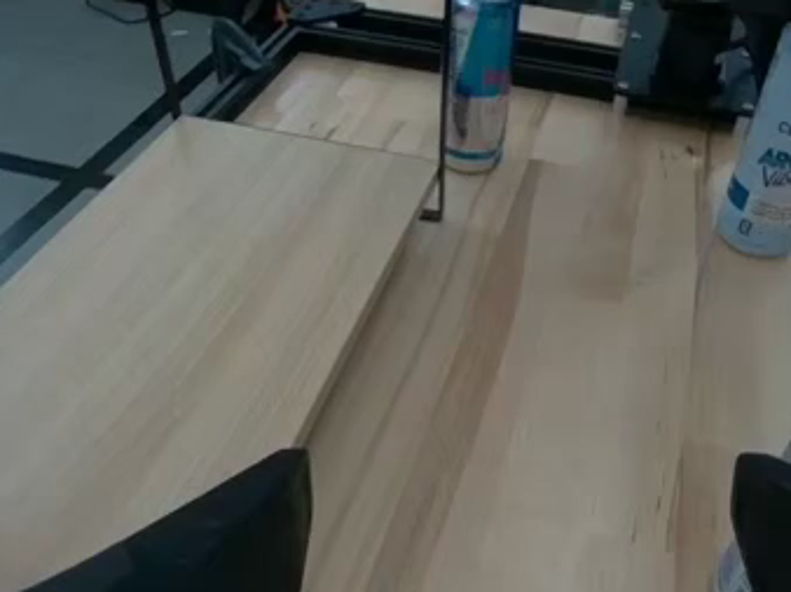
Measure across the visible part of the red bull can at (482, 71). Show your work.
Physical size ≈ 4.1 cm
Edge pixels: (451, 70), (508, 72)
Size in the image = √((508 − 451)² + (72 − 70)²) = 57 px
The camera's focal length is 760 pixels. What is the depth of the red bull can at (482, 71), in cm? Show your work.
Distance = focal length × physical size / size in the image = 760 × 4.1 / 57 = 54.7 cm
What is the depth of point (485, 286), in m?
0.509
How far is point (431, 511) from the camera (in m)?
0.385
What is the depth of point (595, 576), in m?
0.366
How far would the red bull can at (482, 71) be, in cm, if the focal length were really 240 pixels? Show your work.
Distance = focal length × physical size / size in the image = 240 × 4.1 / 57 = 17.3 cm
